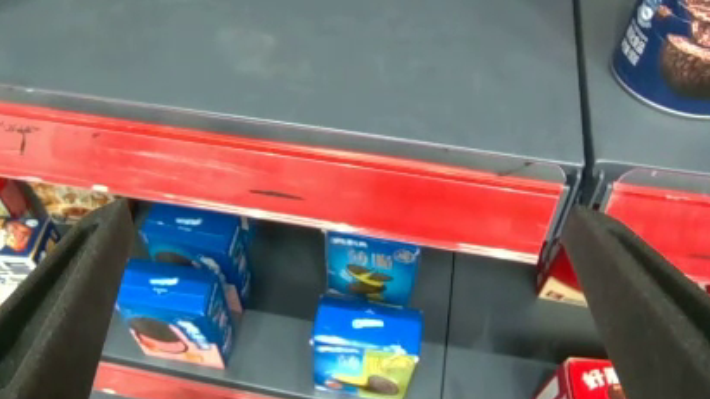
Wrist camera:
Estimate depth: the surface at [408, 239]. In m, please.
Looks like 0.283 m.

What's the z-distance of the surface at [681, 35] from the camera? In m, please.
0.256 m, roughly.

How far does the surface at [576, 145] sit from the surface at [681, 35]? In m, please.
roughly 0.061 m

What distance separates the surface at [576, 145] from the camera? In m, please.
It's roughly 0.268 m from the lens.

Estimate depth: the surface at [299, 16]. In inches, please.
I'd say 12.9 in.

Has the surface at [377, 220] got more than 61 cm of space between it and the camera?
no

